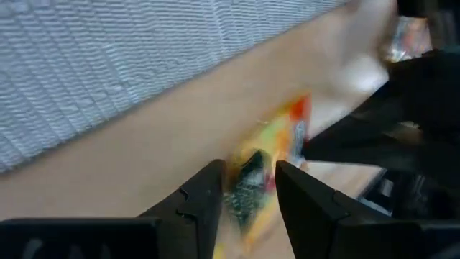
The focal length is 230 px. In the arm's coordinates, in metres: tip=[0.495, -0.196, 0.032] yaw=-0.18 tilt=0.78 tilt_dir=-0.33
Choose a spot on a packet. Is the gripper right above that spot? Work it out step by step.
Packet: at (262, 169)
Spot straight below the gripper: (232, 160)
Offset right in the picture ≈ 0.018 m
Offset up in the picture ≈ -0.012 m
Picture right, in the arm's axes = (cos(yaw), sin(yaw)) = (cos(-0.18), sin(-0.18)) = (0.984, -0.179)
Picture up, in the arm's axes = (-sin(yaw), cos(yaw)) = (0.179, 0.984)
Move = offset right * picture right + offset up * picture up = 0.018 * (0.984, -0.179) + (-0.012) * (0.179, 0.984) = (0.016, -0.015) m
New position = tip + move = (0.495, -0.196) + (0.016, -0.015) = (0.511, -0.211) m
Distance to move = sqrt(0.016^2 + (-0.015)^2) = 0.022 m
Lined up (within 0.02 m)? 0.022 >= 0.02, so no
